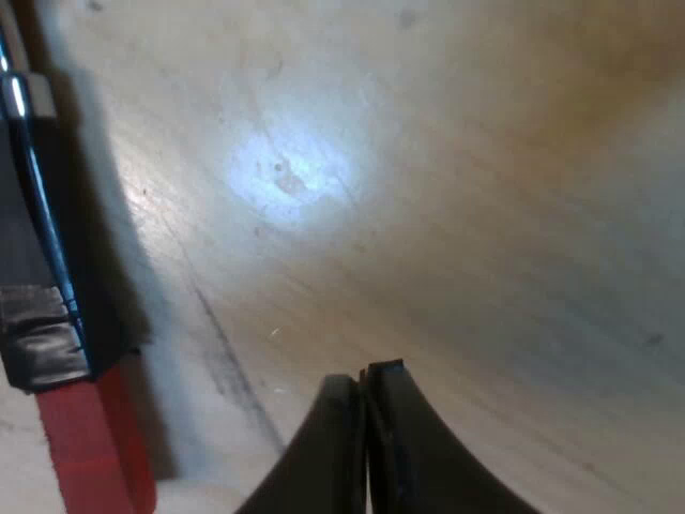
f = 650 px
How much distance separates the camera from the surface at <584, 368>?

7.7 inches

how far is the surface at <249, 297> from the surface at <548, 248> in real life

3.5 inches

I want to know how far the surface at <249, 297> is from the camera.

7.7 inches

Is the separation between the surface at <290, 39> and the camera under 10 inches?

Yes

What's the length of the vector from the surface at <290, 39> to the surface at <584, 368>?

5.0 inches

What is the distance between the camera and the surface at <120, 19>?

7.1 inches

